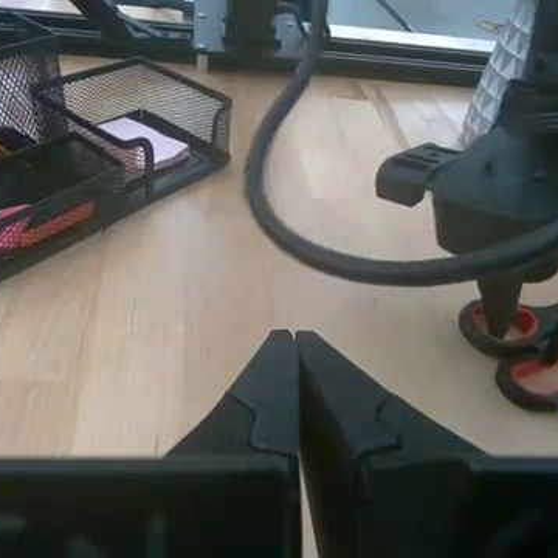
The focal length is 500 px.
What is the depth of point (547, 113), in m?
0.202
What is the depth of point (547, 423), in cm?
25.2
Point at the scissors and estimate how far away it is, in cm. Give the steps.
Position in the image: (520, 351)
Edges: (533, 409), (534, 307)
Apparent size = sqrt((534 - 533)**2 + (409 - 307)**2) = 102 px
Actual size ~ 5.6 cm
Distance = focal length * actual size / apparent size = 500 * 5.6 / 102 = 27.5 cm
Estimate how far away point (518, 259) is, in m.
0.179
